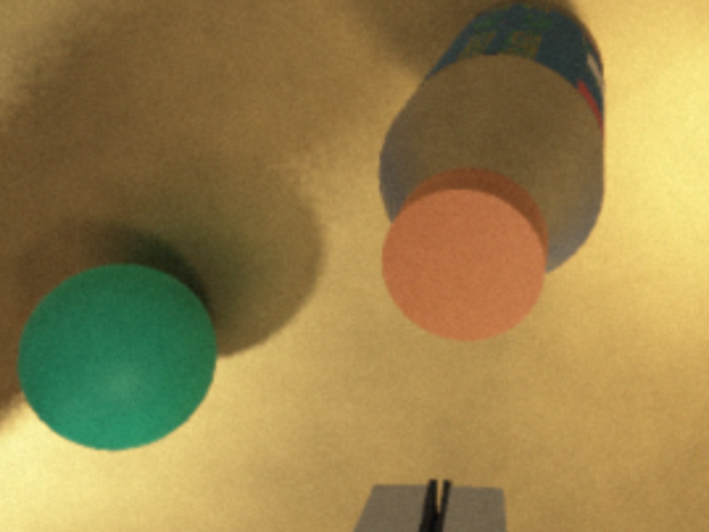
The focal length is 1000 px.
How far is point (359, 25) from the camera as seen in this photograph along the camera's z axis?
1.101 feet

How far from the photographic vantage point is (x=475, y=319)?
0.184 m

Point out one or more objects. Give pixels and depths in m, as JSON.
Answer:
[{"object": "bottle", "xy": [494, 140], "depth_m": 0.198}, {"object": "ball", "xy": [117, 356], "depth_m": 0.337}]

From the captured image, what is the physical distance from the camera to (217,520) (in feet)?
1.412

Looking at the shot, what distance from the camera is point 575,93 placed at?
0.739ft
